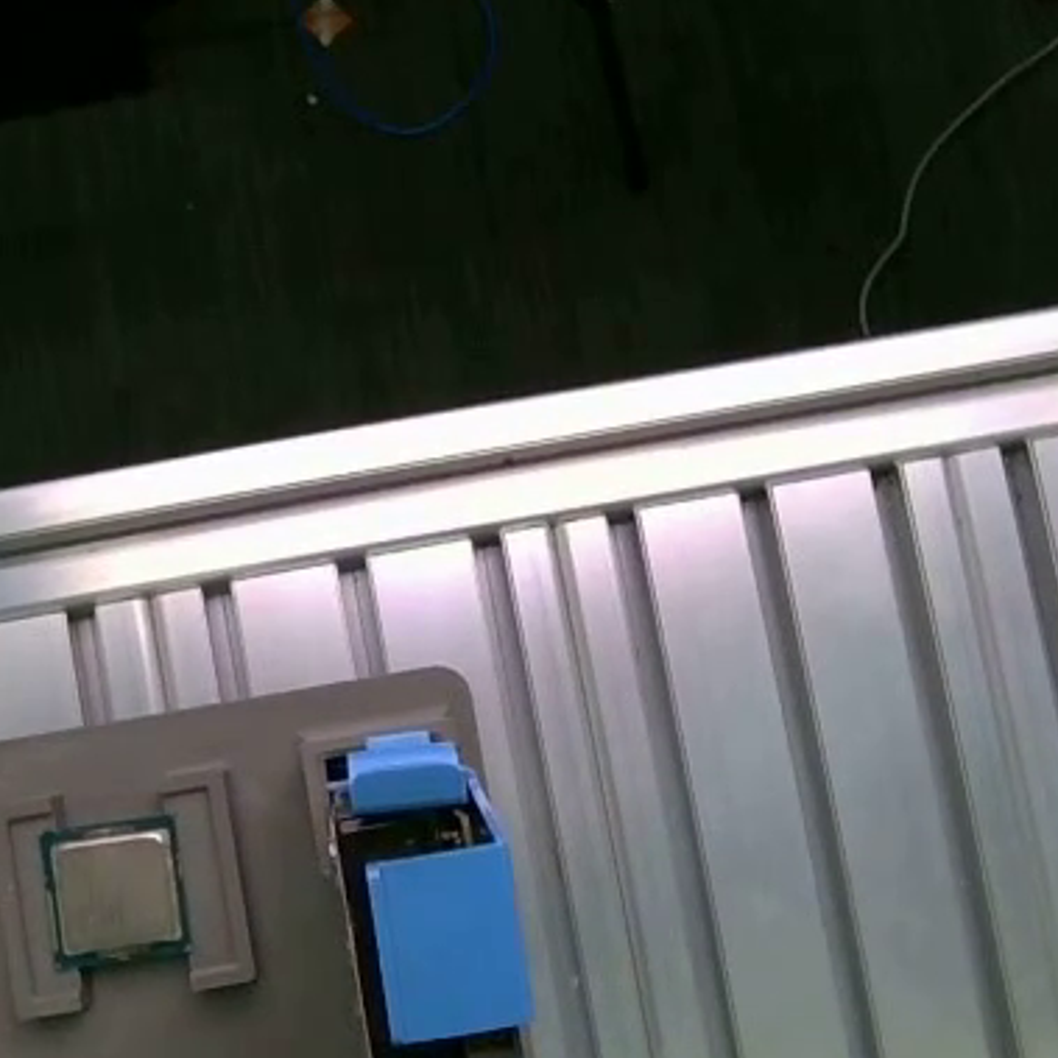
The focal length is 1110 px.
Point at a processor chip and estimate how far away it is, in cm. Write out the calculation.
Pixel: (110, 872)
Edges: (105, 826), (123, 961)
Apparent span = √((123 - 105)² + (961 - 826)²) = 136 px
True span ≈ 3.6 cm
Distance = focal length · true span / apparent span = 1110 · 3.6 / 136 = 29.4 cm
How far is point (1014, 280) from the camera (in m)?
1.137
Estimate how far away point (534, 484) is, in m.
0.322
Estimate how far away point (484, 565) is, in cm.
32.3
